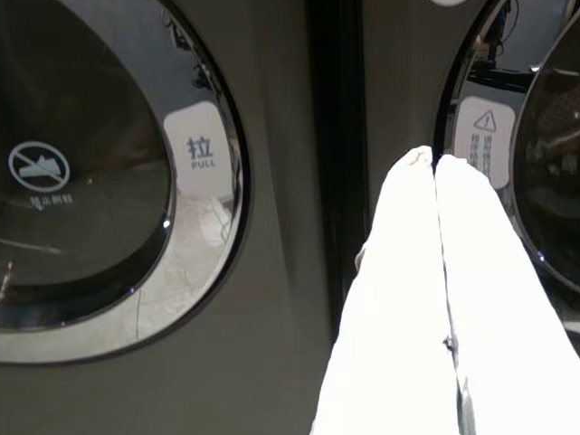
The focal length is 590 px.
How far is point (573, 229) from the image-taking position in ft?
1.974

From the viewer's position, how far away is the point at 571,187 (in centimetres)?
57.3

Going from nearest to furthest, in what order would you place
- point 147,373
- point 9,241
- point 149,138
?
point 149,138
point 9,241
point 147,373

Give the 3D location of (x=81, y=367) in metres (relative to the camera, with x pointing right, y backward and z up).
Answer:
(-0.250, -0.775, -0.183)

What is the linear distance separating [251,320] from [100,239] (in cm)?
19.1

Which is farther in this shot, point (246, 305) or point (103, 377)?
point (103, 377)

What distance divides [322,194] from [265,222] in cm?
6.9

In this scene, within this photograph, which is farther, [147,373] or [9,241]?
[147,373]

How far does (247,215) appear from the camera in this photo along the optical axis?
633mm

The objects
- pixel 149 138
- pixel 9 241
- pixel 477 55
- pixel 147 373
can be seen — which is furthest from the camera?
pixel 147 373

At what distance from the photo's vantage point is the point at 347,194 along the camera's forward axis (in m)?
0.664

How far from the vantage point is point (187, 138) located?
57.6 cm

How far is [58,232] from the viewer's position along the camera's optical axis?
2.177 feet

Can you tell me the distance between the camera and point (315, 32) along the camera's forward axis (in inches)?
21.50

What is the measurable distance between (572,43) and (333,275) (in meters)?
0.381

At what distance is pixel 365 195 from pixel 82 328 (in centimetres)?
35.5

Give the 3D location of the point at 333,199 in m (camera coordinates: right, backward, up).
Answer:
(0.050, -0.667, 0.021)

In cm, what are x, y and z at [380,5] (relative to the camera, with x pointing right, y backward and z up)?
(7.7, -49.6, 18.0)

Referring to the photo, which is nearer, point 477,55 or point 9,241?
point 477,55

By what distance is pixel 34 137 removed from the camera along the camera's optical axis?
23.42 inches

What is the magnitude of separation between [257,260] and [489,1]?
0.360 m

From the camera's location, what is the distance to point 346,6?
1.732 ft

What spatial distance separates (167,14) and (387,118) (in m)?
0.211
